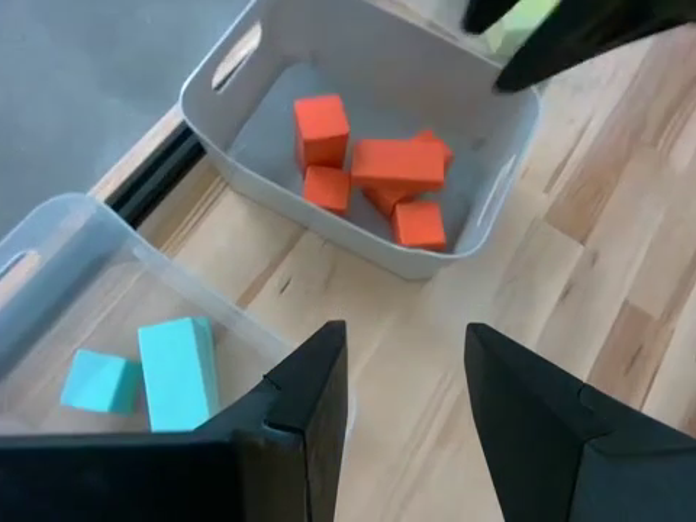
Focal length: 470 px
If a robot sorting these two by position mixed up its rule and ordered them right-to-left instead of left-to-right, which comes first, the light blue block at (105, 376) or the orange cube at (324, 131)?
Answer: the orange cube
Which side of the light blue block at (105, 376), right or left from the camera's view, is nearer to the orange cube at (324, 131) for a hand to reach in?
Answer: right
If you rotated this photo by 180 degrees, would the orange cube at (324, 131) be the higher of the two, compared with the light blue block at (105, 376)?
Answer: no
